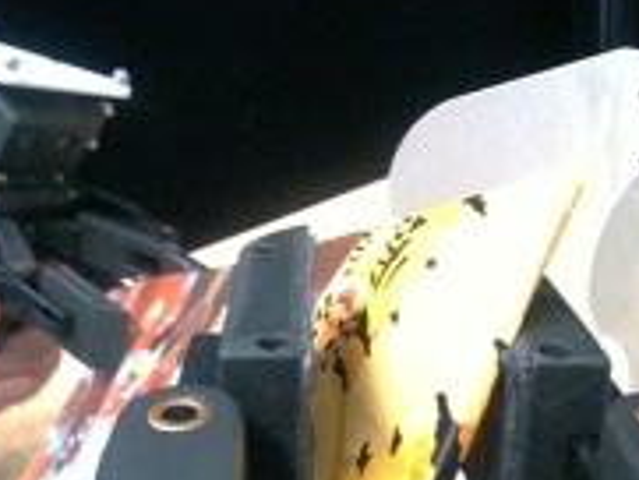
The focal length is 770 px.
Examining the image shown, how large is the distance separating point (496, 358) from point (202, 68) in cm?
106.7

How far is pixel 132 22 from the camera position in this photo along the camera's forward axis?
1.03 meters

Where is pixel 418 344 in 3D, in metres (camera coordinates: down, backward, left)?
(0.013, -0.092, -0.012)

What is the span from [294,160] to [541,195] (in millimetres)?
1138

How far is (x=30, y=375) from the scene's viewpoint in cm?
34.6

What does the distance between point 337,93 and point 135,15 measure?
1.108 feet

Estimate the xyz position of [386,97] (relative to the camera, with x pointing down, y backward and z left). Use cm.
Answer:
(-23.2, -126.2, -10.9)

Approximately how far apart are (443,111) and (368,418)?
27.4 centimetres

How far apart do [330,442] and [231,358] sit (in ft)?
0.07

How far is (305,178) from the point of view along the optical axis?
49.23 inches

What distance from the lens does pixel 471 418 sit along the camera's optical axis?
0.08 m

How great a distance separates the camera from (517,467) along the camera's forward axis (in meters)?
0.08

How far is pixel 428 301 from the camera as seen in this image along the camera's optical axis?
0.314 feet

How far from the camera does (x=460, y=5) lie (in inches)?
49.68

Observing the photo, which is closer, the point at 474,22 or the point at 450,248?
the point at 450,248

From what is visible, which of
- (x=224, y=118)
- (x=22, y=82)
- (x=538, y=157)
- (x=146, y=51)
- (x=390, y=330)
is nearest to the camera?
(x=390, y=330)

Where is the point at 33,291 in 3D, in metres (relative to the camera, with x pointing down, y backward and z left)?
(0.019, -0.287, 0.108)

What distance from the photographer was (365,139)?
1.27m

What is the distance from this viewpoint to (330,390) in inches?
3.92

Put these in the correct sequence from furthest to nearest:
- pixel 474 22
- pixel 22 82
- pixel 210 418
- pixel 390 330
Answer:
1. pixel 474 22
2. pixel 22 82
3. pixel 390 330
4. pixel 210 418

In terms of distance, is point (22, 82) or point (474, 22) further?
point (474, 22)

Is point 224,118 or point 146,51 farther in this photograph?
point 224,118

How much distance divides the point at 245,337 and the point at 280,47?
1.10 meters
